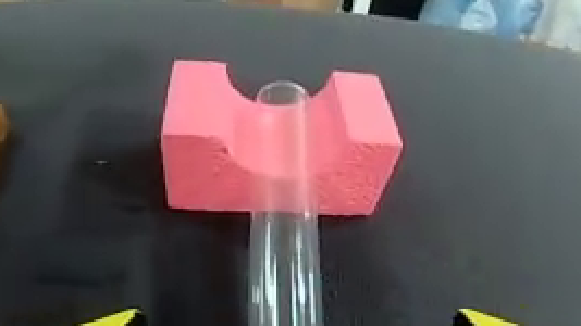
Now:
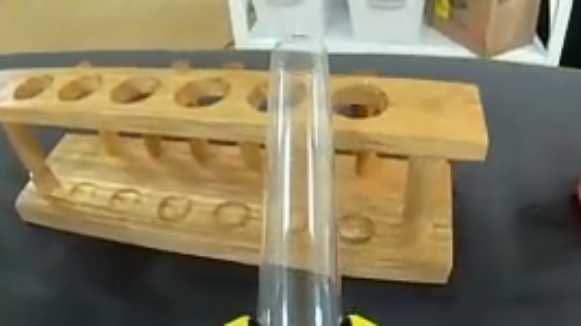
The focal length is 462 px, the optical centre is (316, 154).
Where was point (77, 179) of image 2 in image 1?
out of view
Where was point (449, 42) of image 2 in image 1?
hidden
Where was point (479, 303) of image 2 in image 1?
out of view
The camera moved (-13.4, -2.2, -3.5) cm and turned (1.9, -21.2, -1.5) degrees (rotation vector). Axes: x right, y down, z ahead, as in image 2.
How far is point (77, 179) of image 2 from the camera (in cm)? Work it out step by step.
Same point in image 1: out of view, so can't triangulate
Depth: about 23.6 cm
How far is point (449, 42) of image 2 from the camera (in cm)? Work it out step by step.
Same point in image 1: hidden, so can't triangulate
Depth: about 154.2 cm
